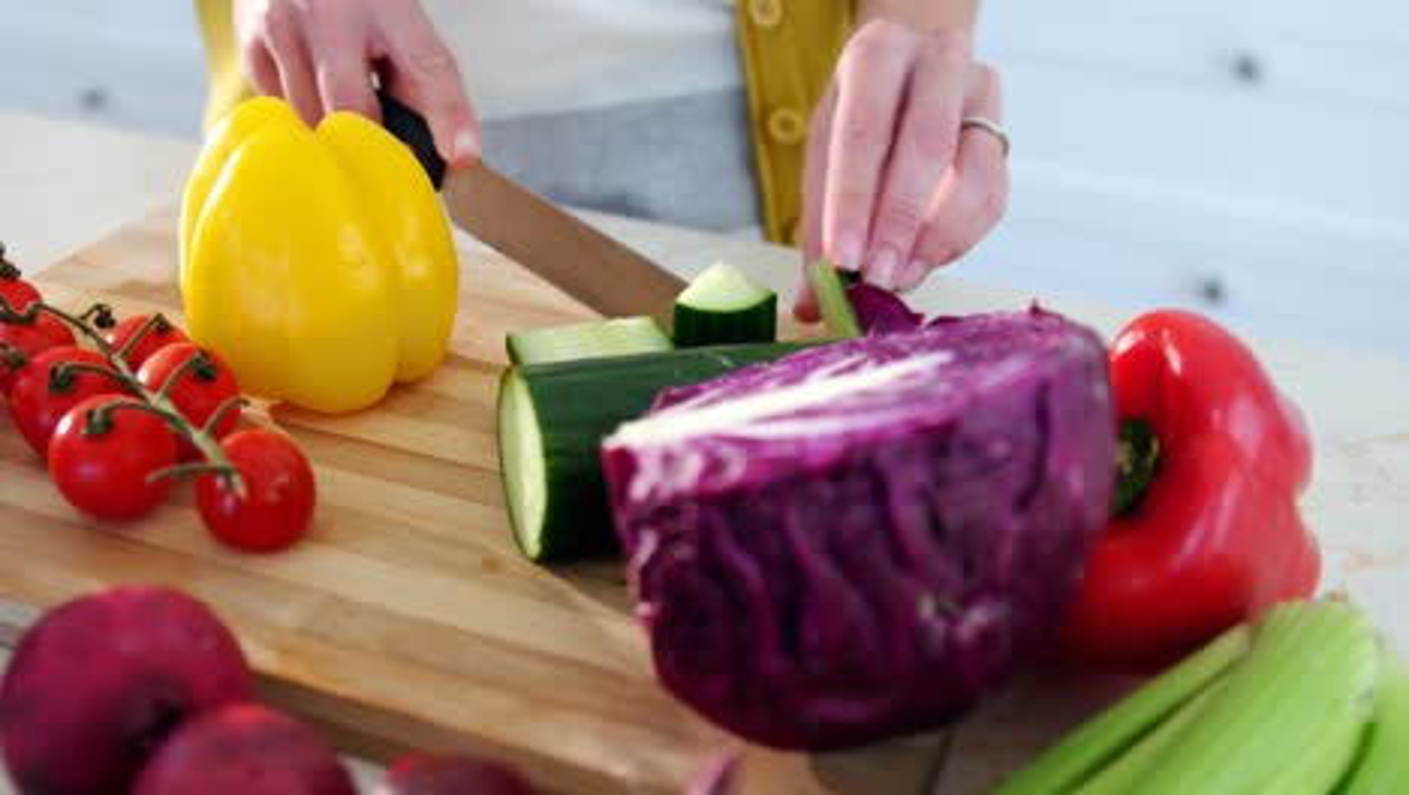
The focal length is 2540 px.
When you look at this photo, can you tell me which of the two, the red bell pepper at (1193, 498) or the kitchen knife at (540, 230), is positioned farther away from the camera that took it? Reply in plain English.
The kitchen knife lies farther out.
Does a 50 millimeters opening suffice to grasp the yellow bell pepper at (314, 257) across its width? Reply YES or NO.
NO.
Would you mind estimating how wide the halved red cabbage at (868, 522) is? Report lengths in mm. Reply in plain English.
Best guess: 126 millimeters.
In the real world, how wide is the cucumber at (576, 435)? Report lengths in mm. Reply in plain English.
Probably around 59 millimeters.
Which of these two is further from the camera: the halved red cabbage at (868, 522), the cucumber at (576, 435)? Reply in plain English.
The cucumber is the more distant one.
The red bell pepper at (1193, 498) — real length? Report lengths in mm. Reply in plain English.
Roughly 93 millimeters.
